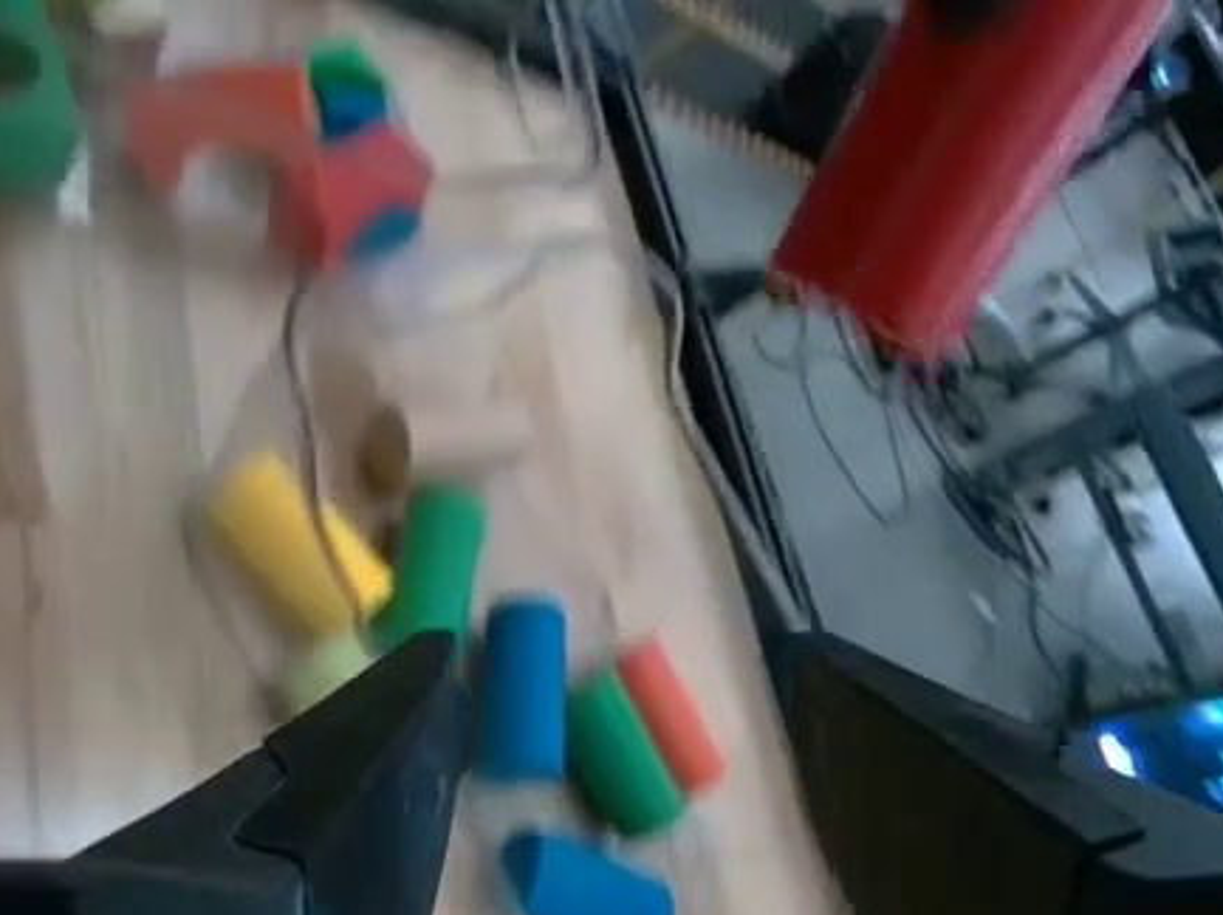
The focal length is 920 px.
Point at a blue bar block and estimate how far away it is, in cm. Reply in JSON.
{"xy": [600, 905], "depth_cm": 31.3}
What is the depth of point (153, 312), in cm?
32.1
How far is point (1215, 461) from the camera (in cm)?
275.7
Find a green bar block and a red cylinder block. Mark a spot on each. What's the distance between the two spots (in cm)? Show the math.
Green bar block: at (625, 780), depth ~ 33.5 cm
Red cylinder block: at (970, 128), depth ~ 10.7 cm
Offset across the image ~ 14.5 cm
Depth offset = 33.5 - 10.7 = 22.8 cm
Straight-line distance = sqrt(offset across the image**2 + depth offset**2) = sqrt(14.5**2 + 22.8**2) = 27.0 cm
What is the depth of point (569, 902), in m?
0.307
